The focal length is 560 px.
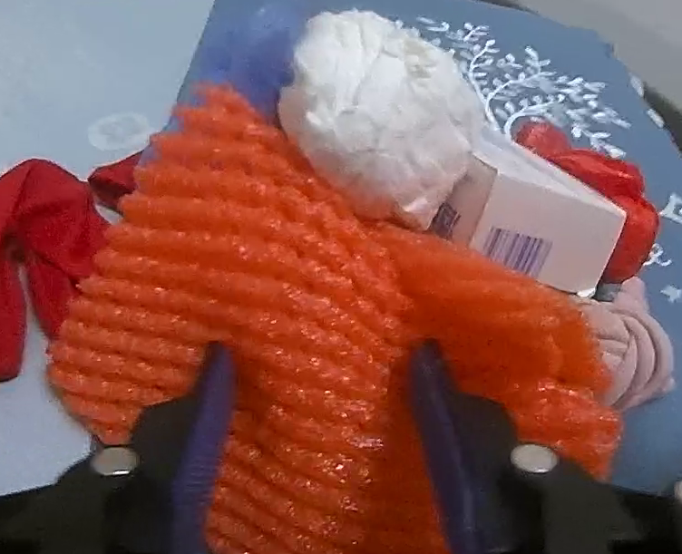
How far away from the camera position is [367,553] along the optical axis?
0.108 m

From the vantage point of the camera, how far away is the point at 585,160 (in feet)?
0.636

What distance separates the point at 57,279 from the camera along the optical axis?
0.560 ft

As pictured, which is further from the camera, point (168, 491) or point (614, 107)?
point (614, 107)

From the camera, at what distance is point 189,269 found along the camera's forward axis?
4.81 inches

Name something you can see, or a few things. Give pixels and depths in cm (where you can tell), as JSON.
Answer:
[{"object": "white crumpled ball", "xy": [386, 121], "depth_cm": 11.6}, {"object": "blue mesh puff", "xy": [250, 57]}, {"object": "white carton", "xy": [540, 220], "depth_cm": 13.8}, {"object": "orange foam net", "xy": [287, 302]}]

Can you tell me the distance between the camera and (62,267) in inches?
6.79

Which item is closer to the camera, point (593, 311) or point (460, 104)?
point (460, 104)

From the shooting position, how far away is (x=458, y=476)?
0.270 feet

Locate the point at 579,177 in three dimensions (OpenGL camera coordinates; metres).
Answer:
(0.088, 0.034, -0.188)

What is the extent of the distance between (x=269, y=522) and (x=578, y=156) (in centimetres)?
16.8

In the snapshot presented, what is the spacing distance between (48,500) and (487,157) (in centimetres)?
11.9

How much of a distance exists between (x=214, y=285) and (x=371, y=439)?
0.047m

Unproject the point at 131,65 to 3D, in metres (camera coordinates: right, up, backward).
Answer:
(-0.124, 0.123, -0.296)

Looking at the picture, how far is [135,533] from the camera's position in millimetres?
68

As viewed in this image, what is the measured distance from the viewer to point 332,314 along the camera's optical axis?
4.55 inches

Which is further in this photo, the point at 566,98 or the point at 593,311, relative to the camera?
the point at 566,98

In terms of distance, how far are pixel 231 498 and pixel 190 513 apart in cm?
4.2
